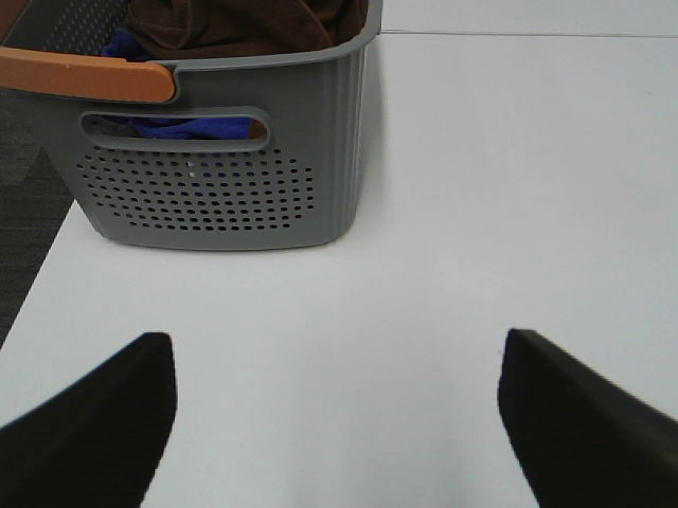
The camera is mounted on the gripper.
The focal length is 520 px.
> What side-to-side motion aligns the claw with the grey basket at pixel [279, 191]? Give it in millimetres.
Left 39 millimetres
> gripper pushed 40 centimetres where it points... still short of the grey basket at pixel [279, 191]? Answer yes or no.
No
